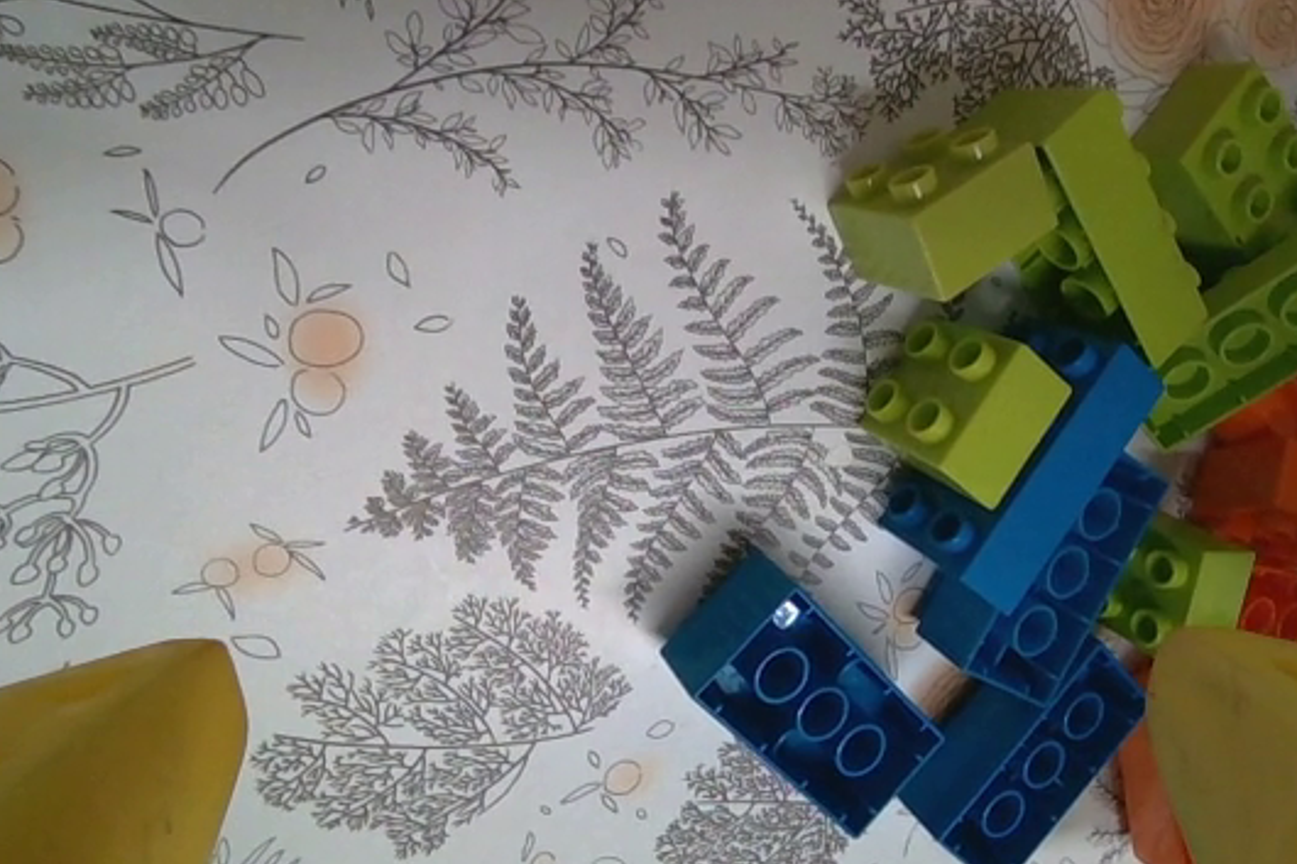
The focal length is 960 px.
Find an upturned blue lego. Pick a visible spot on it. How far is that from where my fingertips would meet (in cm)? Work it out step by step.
Where the fingertips would meet: at (694, 675), depth ~ 9.4 cm
Upturned blue lego: at (821, 688), depth ~ 20.7 cm
Forward = object depth - fingertip depth = 20.7 - 9.4 = 11.3 cm
Right of the fingertips ~ 3.0 cm
Down from the fingertips ~ 4.4 cm
Straight-line distance = sqrt(forward**2 + right**2 + down**2) = sqrt(11.3**2 + 3.0**2 + 4.4**2) = 12.5 cm
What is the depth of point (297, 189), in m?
0.167
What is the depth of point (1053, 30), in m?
0.222
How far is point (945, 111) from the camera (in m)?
0.215
